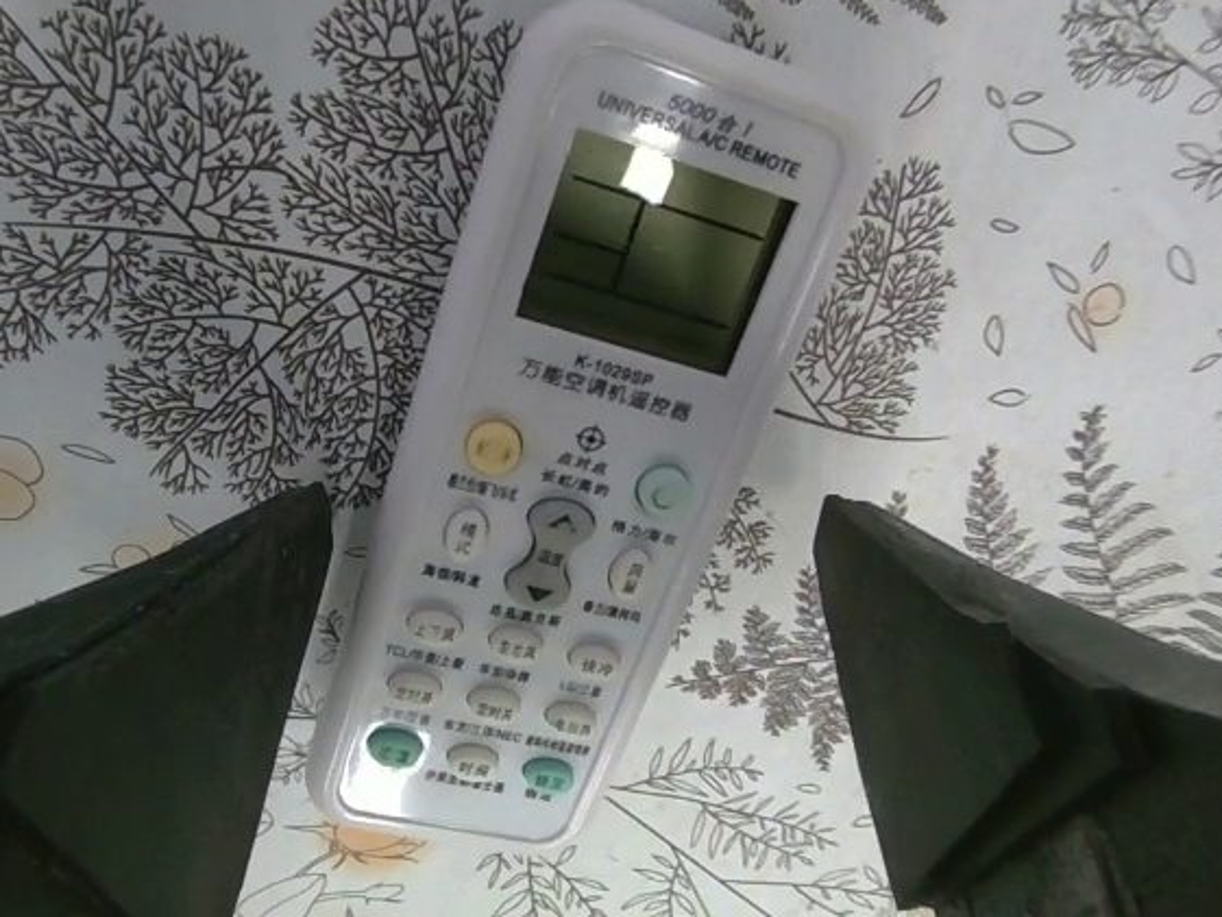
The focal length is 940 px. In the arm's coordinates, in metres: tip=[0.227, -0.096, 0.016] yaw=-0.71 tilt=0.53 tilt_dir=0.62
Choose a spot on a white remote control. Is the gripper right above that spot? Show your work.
White remote control: pixel (674, 175)
Going straight down, the gripper lands at: (565, 522)
Offset right in the image ≈ 0.012 m
Offset up in the image ≈ 0.055 m
Image right, in the arm's axes = (cos(yaw), sin(yaw)) = (cos(-0.71), sin(-0.71)) = (0.758, -0.652)
Image up, in the arm's axes = (-sin(yaw), cos(yaw)) = (0.652, 0.758)
Move = offset right × image right + offset up × image up = 0.012 × (0.758, -0.652) + 0.055 × (0.652, 0.758) = (0.045, 0.034) m
Target = tip + move = (0.227, -0.096) + (0.045, 0.034) = (0.272, -0.062) m
Length of the move = √(0.045² + 0.034²) = 0.056 m
Lined up (within 0.02 m)? 0.056 ≥ 0.02, so no
